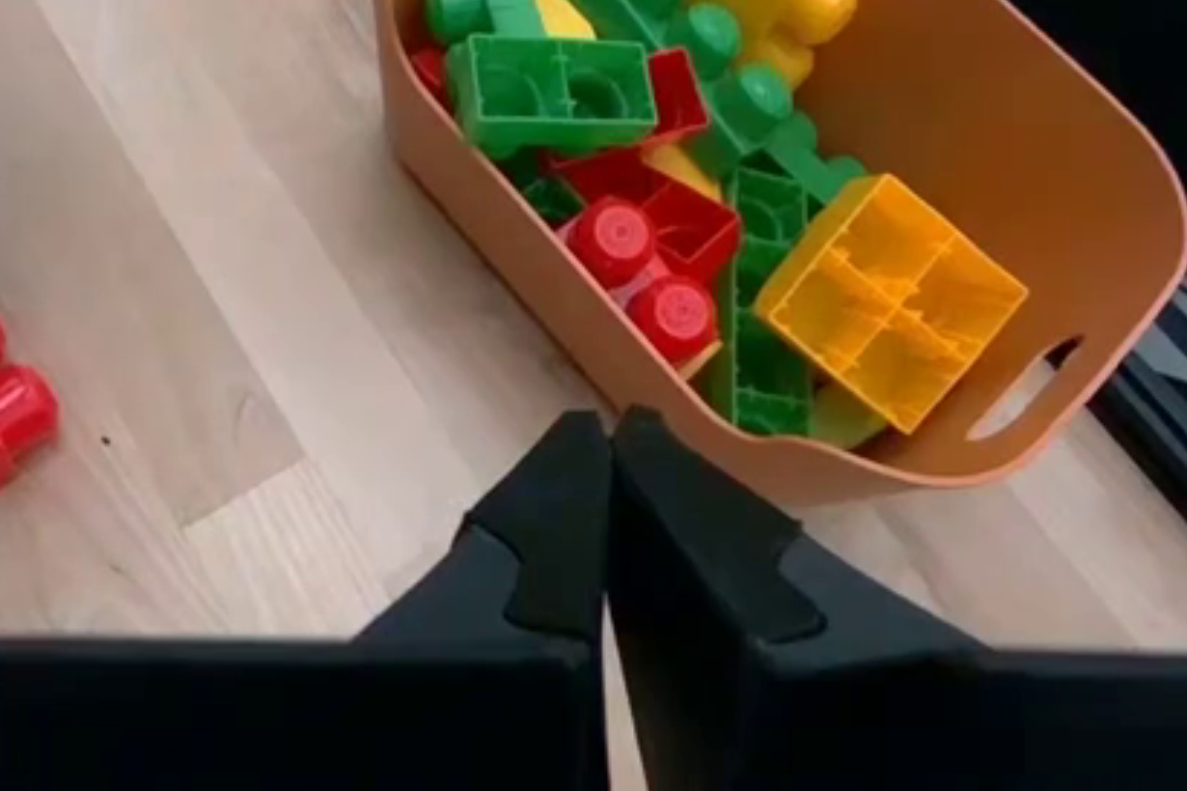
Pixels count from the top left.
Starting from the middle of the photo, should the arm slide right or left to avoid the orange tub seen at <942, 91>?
Left
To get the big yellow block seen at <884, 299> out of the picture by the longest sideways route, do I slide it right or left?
Left
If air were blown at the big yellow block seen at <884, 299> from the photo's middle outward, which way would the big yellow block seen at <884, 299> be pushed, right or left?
Right
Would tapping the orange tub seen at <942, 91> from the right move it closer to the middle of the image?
Yes
